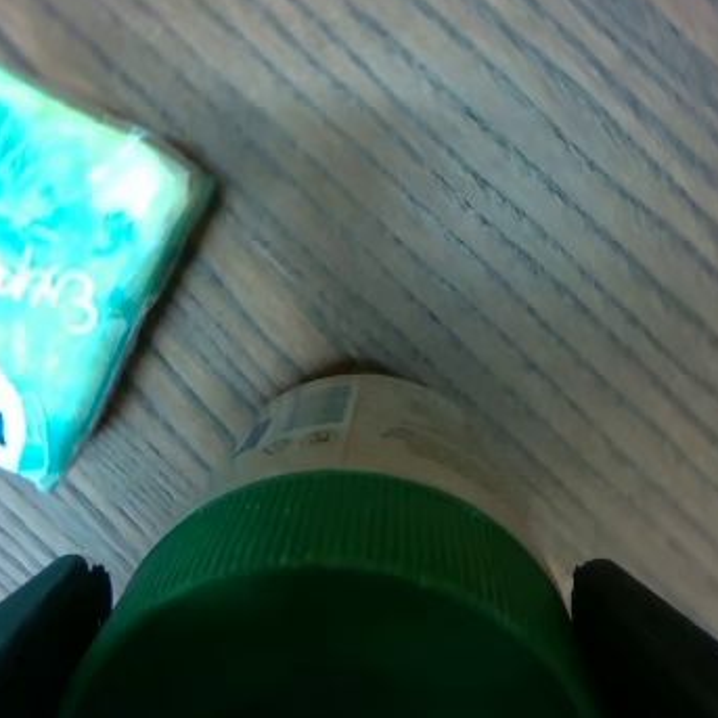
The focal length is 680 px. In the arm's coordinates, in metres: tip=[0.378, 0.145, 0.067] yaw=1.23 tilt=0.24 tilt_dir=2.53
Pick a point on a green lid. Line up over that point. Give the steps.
Green lid: at (340, 601)
Spot straight below the gripper: (352, 595)
Error right in the picture ≈ -0.002 m
Error up in the picture ≈ 0.015 m
Picture right, in the arm's axes = (cos(yaw), sin(yaw)) = (cos(1.23), sin(1.23)) = (0.334, 0.942)
Picture up, in the arm's axes = (-sin(yaw), cos(yaw)) = (-0.942, 0.334)
Move = error right × picture right + error up × picture up = -0.002 × (0.334, 0.942) + 0.015 × (-0.942, 0.334) = (-0.015, 0.003) m
New position = tip + move = (0.378, 0.145) + (-0.015, 0.003) = (0.363, 0.148) m
Distance to move = √((-0.015)² + 0.003²) = 0.015 m
Lined up already (within 0.02 m)? 0.015 < 0.02, so yes
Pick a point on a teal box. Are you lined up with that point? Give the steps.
Teal box: at (40, 204)
Spot straight below the gripper: (352, 595)
Error right in the picture ≈ -0.056 m
Error up in the picture ≈ 0.053 m
Picture right, in the arm's axes = (cos(yaw), sin(yaw)) = (cos(1.23), sin(1.23)) = (0.334, 0.942)
Picture up, in the arm's axes = (-sin(yaw), cos(yaw)) = (-0.942, 0.334)
Move = error right × picture right + error up × picture up = -0.056 × (0.334, 0.942) + 0.053 × (-0.942, 0.334) = (-0.069, -0.035) m
New position = tip + move = (0.378, 0.145) + (-0.069, -0.035) = (0.309, 0.110) m
Distance to move = √((-0.069)² + (-0.035)²) = 0.077 m
Lined up (within 0.02 m)? 0.077 ≥ 0.02, so no
